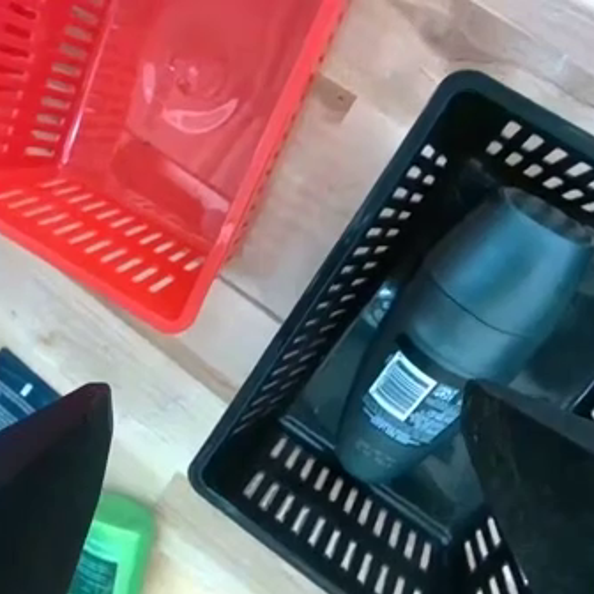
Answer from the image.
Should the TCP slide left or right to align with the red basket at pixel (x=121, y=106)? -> Going by the photo, left.
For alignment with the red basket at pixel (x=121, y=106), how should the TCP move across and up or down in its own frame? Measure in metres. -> It's 0.062 m left and 0.053 m up.
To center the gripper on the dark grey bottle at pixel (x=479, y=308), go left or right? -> right
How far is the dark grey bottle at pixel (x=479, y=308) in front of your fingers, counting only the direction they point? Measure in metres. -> 0.060 m more.
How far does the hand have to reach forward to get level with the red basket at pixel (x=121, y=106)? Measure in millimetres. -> About 154 mm along the axis.
